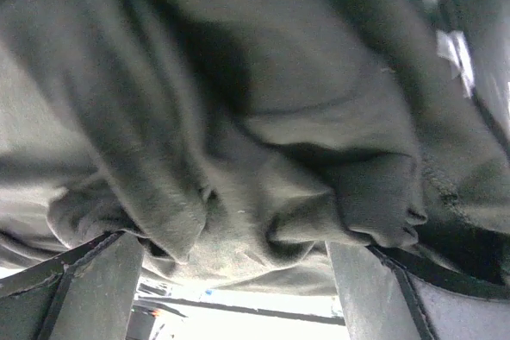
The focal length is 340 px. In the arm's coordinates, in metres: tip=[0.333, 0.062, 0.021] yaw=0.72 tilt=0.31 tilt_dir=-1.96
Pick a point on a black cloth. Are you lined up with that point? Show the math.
Black cloth: at (240, 118)
Going straight down, the gripper lands at: (233, 222)
Gap right in the image ≈ 0.003 m
Gap up in the image ≈ 0.067 m
Image right, in the arm's axes = (cos(yaw), sin(yaw)) = (cos(0.72), sin(0.72)) = (0.752, 0.659)
Image up, in the arm's axes = (-sin(yaw), cos(yaw)) = (-0.659, 0.752)
Move = gap right × image right + gap up × image up = 0.003 × (0.752, 0.659) + 0.067 × (-0.659, 0.752) = (-0.042, 0.052) m
Target = tip + move = (0.333, 0.062) + (-0.042, 0.052) = (0.291, 0.114) m
Length of the move = √((-0.042)² + 0.052²) = 0.067 m
Lined up (within 0.02 m)? 0.067 ≥ 0.02, so no
